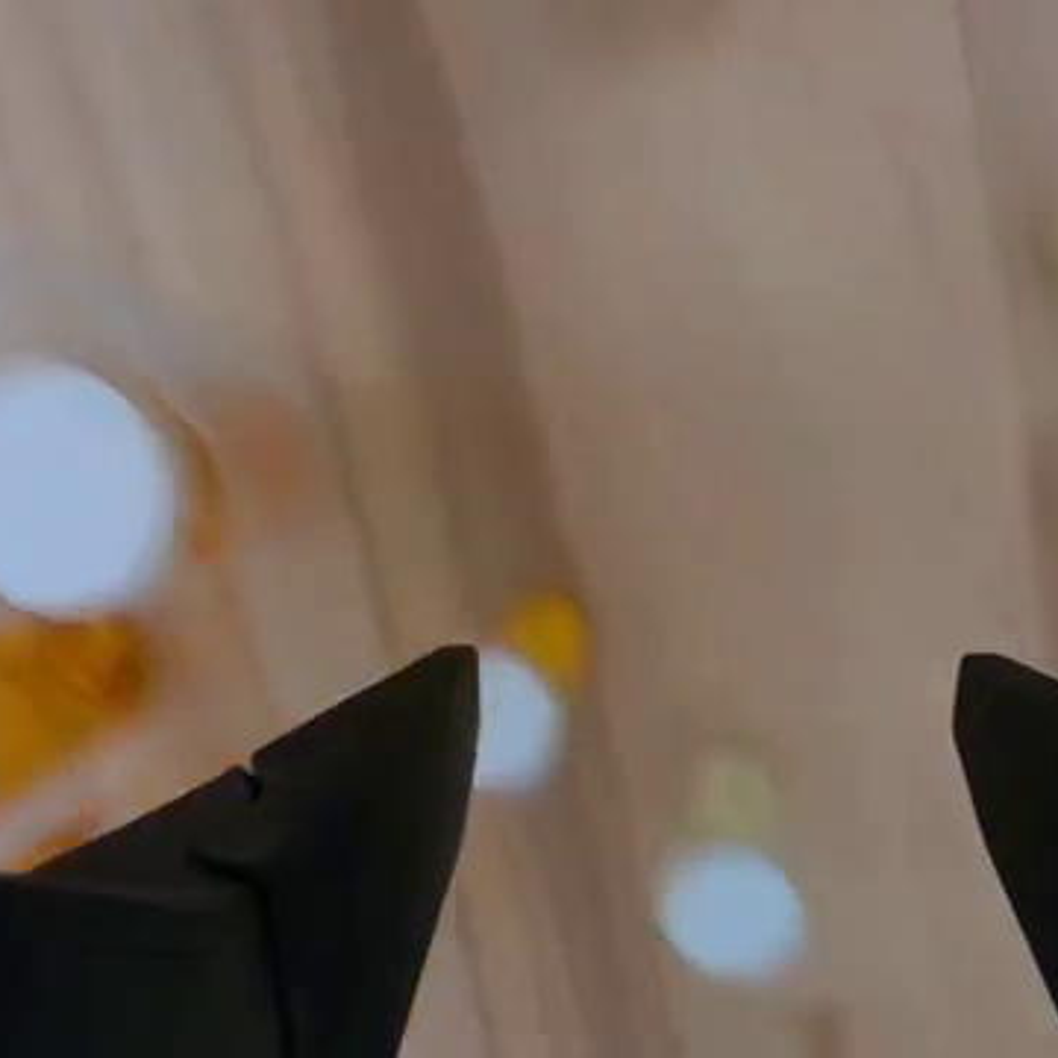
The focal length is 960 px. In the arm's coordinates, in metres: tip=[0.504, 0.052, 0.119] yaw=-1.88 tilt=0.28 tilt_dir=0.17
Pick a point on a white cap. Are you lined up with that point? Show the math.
White cap: pixel (51, 465)
Where the gripper would land: (762, 571)
Offset right in the picture ≈ -0.119 m
Offset up in the picture ≈ 0.027 m
Picture right, in the arm's axes = (cos(yaw), sin(yaw)) = (cos(-1.88), sin(-1.88)) = (-0.304, -0.953)
Picture up, in the arm's axes = (-sin(yaw), cos(yaw)) = (0.953, -0.304)
Move = offset right * picture right + offset up * picture up = -0.119 * (-0.304, -0.953) + 0.027 * (0.953, -0.304) = (0.062, 0.105) m
New position = tip + move = (0.504, 0.052) + (0.062, 0.105) = (0.566, 0.157) m
Distance to move = sqrt(0.062^2 + 0.105^2) = 0.122 m
Lined up (within 0.02 m)? 0.122 >= 0.02, so no
